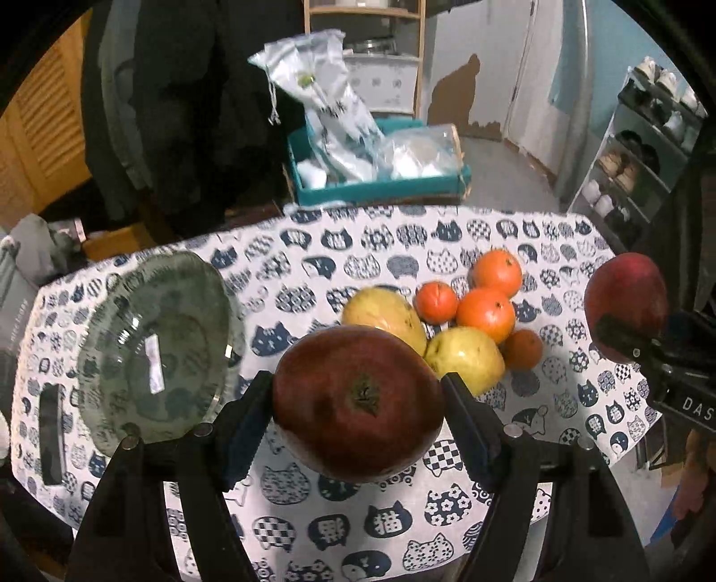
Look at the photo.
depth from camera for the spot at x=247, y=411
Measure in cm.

Its depth is about 8.0 cm.

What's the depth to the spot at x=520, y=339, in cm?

24.9 cm.

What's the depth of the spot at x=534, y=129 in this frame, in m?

The depth is 1.193 m.

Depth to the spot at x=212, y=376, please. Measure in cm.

The depth is 24.8 cm.

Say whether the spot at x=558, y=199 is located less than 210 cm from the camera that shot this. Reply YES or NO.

YES

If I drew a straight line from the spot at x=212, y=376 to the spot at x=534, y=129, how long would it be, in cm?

~195.7 cm

